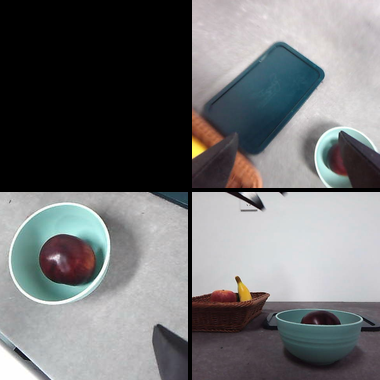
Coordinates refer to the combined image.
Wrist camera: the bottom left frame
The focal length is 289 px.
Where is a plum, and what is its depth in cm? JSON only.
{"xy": [66, 259], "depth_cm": 31.3}
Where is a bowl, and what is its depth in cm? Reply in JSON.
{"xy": [31, 240], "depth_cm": 35.7}
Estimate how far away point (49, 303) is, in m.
0.296
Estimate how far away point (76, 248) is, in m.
0.319
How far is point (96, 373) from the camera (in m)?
0.322
